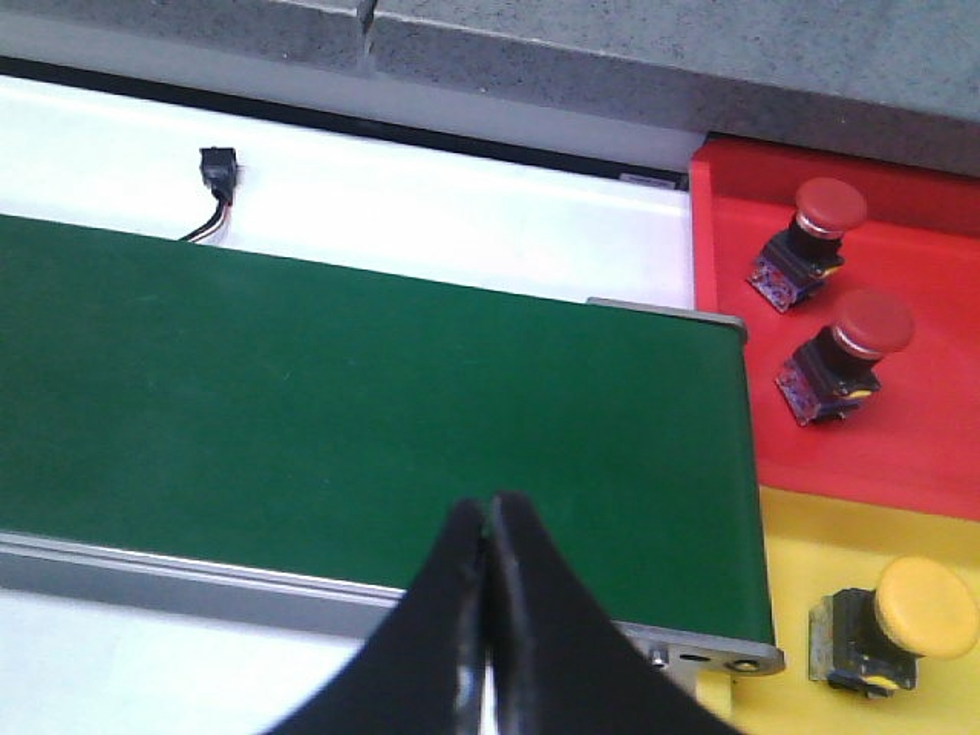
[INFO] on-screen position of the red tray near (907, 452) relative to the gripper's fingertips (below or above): Above
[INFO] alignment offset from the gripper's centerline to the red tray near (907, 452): Right 22.2 cm; down 12.4 cm
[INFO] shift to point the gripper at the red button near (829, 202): Right 18.0 cm; up 0.2 cm
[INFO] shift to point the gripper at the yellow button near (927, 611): Right 15.9 cm; down 11.8 cm
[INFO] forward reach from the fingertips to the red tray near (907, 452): 26.8 cm
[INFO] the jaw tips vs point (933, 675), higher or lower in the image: Higher
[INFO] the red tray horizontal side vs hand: Right
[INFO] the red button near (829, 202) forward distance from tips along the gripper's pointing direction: 31.3 cm
